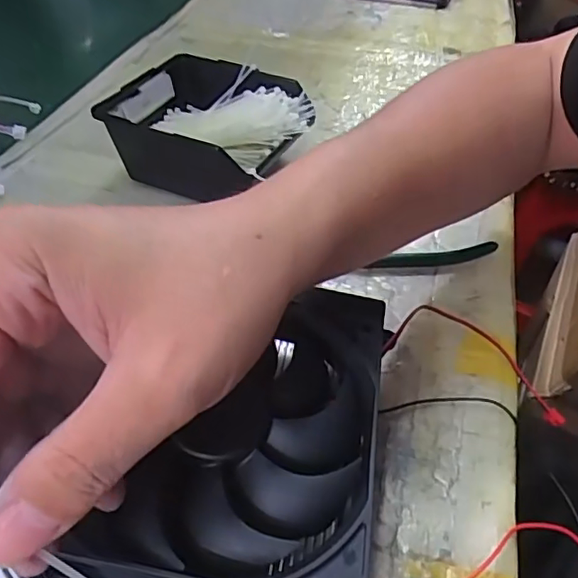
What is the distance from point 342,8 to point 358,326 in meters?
0.63

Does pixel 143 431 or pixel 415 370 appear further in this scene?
pixel 415 370

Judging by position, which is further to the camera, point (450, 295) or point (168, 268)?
point (450, 295)

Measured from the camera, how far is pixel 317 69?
610 mm

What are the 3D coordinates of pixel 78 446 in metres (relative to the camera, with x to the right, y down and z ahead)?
(-0.053, 0.040, 0.142)

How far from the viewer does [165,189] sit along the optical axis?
439 millimetres

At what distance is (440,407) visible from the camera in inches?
12.14

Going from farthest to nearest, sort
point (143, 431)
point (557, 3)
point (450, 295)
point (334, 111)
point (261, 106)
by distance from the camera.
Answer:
point (557, 3)
point (334, 111)
point (261, 106)
point (450, 295)
point (143, 431)

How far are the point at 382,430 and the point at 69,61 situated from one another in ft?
5.94

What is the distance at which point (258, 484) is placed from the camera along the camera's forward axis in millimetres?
198

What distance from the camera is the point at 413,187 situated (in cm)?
23.9

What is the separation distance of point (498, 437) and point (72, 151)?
1.321 feet

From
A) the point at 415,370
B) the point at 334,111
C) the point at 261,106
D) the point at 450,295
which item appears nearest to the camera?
the point at 415,370

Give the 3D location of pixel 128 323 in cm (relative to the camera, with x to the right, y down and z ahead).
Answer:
(-4.3, 0.9, 15.0)

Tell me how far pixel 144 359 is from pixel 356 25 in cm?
66.2

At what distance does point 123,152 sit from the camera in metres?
0.43

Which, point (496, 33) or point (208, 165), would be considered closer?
point (208, 165)

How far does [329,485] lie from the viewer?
0.20m

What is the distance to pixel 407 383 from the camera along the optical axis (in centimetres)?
31.9

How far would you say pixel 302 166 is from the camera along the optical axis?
0.21 meters

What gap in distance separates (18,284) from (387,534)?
201mm

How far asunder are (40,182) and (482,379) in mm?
363

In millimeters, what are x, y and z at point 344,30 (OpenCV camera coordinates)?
(68, -319, 690)
